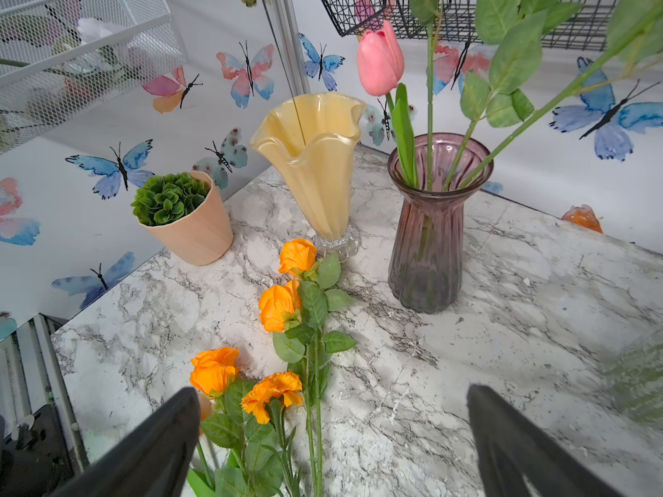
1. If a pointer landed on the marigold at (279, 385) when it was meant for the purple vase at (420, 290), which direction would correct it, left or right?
right
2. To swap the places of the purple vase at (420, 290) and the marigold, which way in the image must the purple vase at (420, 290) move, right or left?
left
